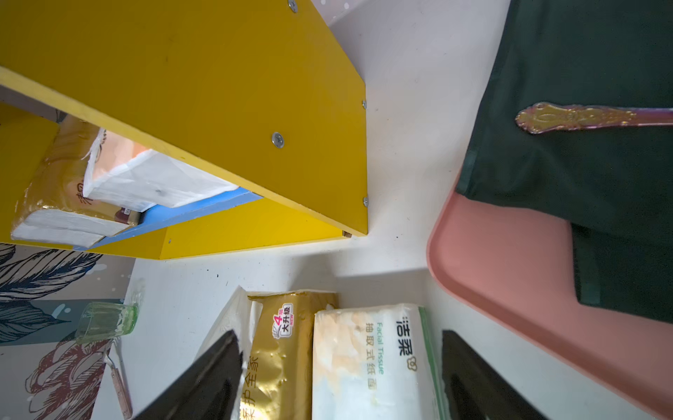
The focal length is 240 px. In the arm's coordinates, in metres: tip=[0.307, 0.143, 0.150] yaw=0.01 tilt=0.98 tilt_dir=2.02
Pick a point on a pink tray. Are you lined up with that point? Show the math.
Pink tray: pixel (498, 251)
Spot straight below the gripper: (406, 329)
Gap right in the image: about 0.066 m
Gap up in the image: about 0.052 m
Image right, in the arm's axes = (cos(yaw), sin(yaw)) = (cos(0.01), sin(0.01)) = (1.000, 0.010)
Image up, in the arm's axes = (-sin(yaw), cos(yaw)) = (-0.010, 1.000)
Move = gap right * image right + gap up * image up = 0.066 * (1.000, 0.010) + 0.052 * (-0.010, 1.000) = (0.065, 0.053) m
New position = tip + move = (0.307, 0.143) + (0.065, 0.053) = (0.372, 0.196) m
Length of the move = sqrt(0.065^2 + 0.053^2) = 0.084 m
Lined up (within 0.02 m)? 0.084 >= 0.02, so no
